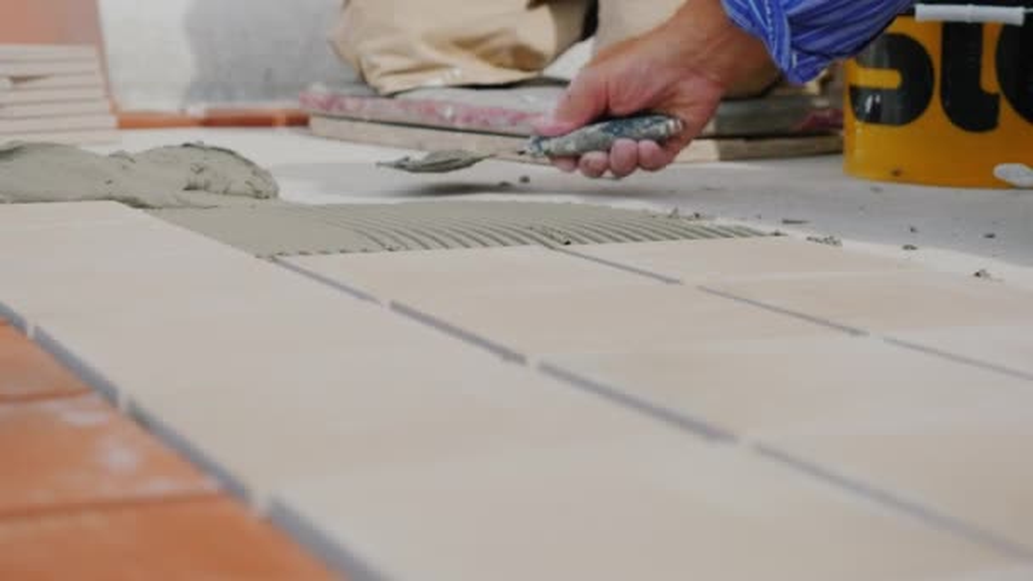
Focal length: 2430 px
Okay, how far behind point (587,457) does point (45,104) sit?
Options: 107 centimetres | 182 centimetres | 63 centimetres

182 centimetres

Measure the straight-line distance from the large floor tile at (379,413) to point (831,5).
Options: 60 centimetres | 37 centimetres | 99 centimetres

99 centimetres

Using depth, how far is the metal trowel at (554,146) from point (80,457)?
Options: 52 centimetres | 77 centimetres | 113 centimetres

113 centimetres

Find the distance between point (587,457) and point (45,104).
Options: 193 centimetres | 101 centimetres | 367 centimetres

193 centimetres

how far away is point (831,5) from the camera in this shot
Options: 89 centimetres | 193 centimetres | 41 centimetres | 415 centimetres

193 centimetres

